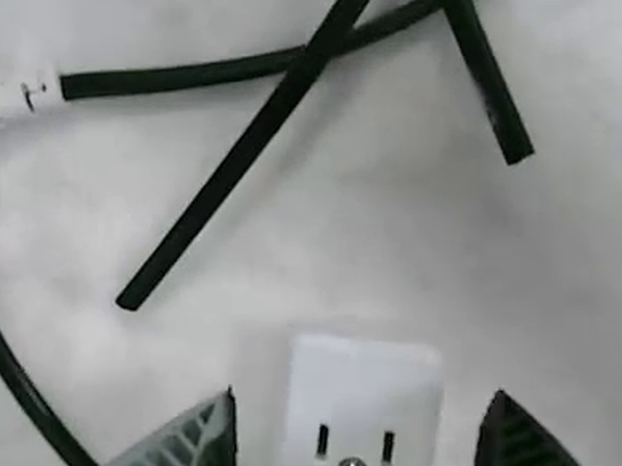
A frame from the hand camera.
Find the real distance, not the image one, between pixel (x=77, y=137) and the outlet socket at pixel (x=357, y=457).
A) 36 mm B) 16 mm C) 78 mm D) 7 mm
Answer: C
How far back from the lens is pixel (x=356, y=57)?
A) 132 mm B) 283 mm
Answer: A
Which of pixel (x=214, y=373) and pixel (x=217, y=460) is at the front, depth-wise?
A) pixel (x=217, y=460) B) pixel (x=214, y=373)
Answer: A
